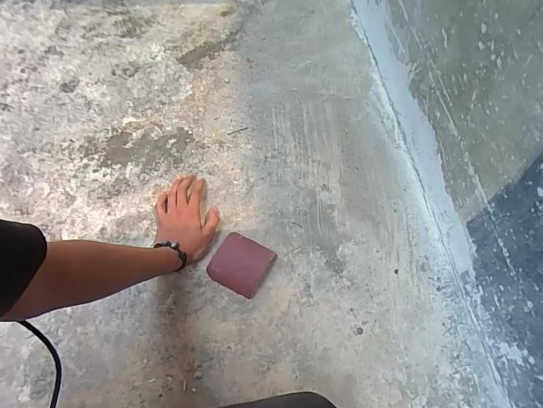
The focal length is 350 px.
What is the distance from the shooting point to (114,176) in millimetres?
748

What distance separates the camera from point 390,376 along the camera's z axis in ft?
1.832

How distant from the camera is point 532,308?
1.379ft

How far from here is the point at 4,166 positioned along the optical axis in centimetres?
76.7

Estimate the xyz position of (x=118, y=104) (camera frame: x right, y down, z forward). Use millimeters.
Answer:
(-349, -229, 825)

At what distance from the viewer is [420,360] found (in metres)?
0.564

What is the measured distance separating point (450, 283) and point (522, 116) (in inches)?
13.38

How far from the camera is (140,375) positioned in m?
0.591

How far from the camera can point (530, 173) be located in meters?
0.385

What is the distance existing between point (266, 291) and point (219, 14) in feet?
2.334

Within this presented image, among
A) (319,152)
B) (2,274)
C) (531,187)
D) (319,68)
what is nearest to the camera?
(2,274)

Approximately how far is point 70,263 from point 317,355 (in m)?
0.398

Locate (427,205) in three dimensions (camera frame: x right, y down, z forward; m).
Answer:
(0.316, 0.003, 0.680)

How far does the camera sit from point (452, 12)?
1.584 feet

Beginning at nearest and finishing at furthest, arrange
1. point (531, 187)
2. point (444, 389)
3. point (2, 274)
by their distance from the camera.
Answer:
point (2, 274)
point (531, 187)
point (444, 389)

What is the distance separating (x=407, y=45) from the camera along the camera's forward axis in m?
0.661

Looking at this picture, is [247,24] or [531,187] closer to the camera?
[531,187]

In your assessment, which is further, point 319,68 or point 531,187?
point 319,68

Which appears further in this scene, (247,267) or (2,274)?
(247,267)

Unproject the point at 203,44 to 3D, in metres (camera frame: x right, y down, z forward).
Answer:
(-0.168, -0.399, 0.884)

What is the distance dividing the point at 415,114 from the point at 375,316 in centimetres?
39.6

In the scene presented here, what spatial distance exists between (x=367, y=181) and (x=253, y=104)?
319 millimetres

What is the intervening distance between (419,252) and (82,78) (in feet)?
2.781
